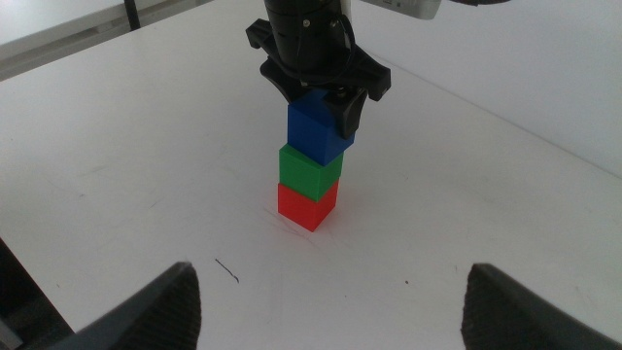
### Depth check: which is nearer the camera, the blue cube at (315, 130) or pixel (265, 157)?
The blue cube at (315, 130).

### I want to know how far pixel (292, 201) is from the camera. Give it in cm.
Roughly 50.1 cm.

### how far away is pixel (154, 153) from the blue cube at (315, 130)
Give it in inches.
Roughly 11.1 in.

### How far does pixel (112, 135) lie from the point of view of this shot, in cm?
Roughly 61.0 cm.

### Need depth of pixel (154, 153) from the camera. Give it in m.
Roughly 0.592 m.

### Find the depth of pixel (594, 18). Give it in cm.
Roughly 53.6 cm.

